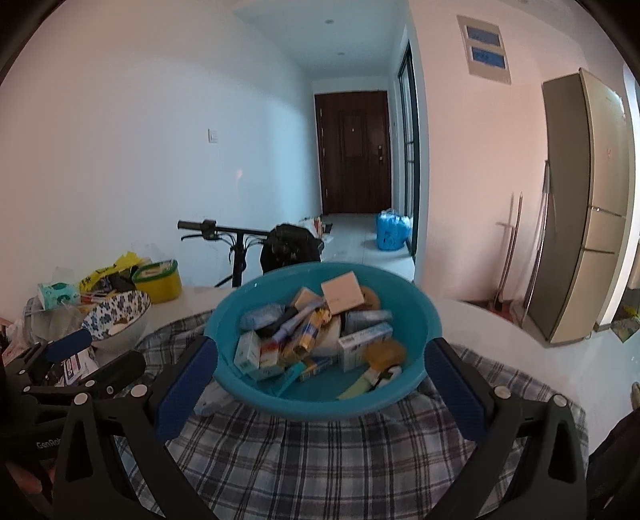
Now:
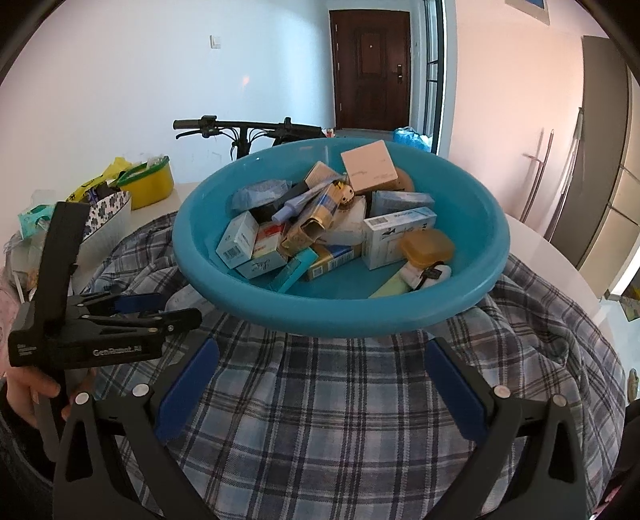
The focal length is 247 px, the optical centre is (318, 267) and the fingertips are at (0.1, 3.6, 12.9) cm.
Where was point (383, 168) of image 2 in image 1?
[353, 295]
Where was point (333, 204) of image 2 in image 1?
[315, 329]
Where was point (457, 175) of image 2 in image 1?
[411, 292]
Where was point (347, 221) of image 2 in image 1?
[327, 338]
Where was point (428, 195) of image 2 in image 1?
[388, 311]
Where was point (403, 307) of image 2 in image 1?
[364, 401]
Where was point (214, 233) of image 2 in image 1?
[228, 345]
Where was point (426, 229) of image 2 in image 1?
[385, 340]
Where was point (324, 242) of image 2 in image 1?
[310, 355]
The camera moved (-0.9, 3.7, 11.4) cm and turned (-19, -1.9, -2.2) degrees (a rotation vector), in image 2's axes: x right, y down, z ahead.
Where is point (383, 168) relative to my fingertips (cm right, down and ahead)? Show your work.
In image 1: (353, 295)
Lens distortion: too large to triangulate
Depth: about 27.9 cm
Right of the camera: about 8.0 cm
Down from the camera: about -12.2 cm
From the fingertips = (right, down, depth) - fingertips = (8.0, -12.2, 27.9) - (0.1, 3.6, 12.9) = (7.9, -15.8, 15.0) cm
Between the fingers? no
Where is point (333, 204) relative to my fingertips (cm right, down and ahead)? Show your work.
In image 1: (315, 329)
Lens distortion: too large to triangulate
Depth: about 25.2 cm
Right of the camera: about 1.6 cm
Down from the camera: about -6.6 cm
From the fingertips = (right, down, depth) - fingertips = (1.6, -6.6, 25.2) - (0.1, 3.6, 12.9) = (1.5, -10.2, 12.3) cm
Between the fingers? no
